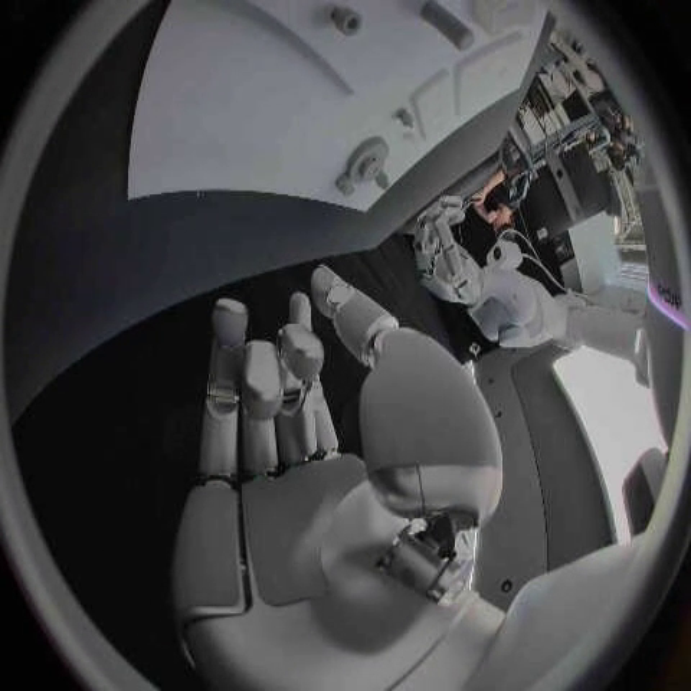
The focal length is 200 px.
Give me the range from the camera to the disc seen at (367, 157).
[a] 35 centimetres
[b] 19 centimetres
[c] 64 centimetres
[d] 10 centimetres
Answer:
[b] 19 centimetres
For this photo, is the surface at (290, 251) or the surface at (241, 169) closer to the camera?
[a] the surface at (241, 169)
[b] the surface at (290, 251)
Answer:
[a] the surface at (241, 169)
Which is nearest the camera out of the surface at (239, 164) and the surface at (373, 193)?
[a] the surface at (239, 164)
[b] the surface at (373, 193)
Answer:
[a] the surface at (239, 164)
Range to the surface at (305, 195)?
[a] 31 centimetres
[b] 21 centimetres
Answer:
[b] 21 centimetres
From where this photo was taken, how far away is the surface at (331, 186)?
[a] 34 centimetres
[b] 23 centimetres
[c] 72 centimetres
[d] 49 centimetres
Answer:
[b] 23 centimetres
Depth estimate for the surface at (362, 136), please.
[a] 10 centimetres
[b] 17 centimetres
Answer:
[b] 17 centimetres
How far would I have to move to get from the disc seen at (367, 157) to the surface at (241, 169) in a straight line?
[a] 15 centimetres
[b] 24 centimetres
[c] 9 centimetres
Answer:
[a] 15 centimetres
